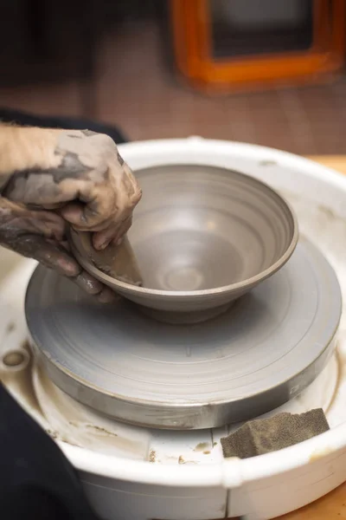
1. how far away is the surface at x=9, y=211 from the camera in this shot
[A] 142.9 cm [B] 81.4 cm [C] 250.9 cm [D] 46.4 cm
[B]
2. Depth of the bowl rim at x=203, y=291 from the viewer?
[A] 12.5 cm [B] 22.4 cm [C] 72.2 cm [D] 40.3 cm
[C]
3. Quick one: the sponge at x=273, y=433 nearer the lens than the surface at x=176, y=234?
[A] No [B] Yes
[B]
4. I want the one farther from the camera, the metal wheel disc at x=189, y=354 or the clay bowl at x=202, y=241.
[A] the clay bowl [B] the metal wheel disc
[A]
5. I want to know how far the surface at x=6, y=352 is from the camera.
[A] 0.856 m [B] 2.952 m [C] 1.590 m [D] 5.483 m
[A]
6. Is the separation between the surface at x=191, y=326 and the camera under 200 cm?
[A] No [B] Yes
[B]
